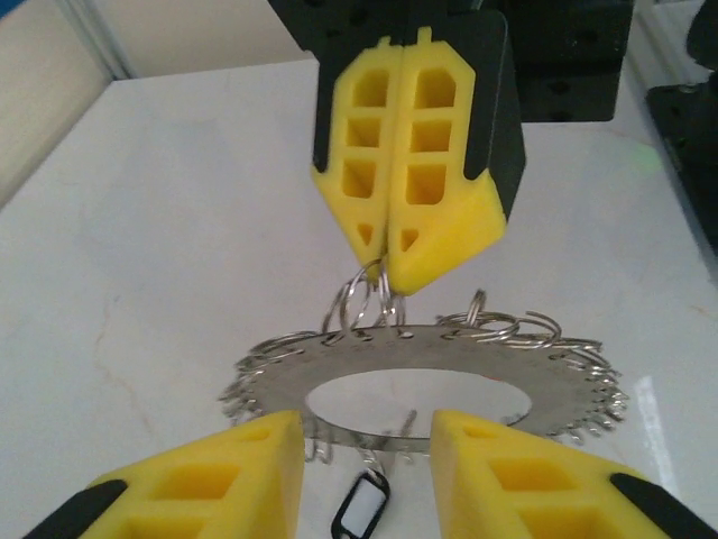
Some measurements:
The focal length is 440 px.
<question>Must the end effector translate rightward to align with the pale oblong key at (405, 426)?
A: No
B: Yes</question>
<answer>B</answer>
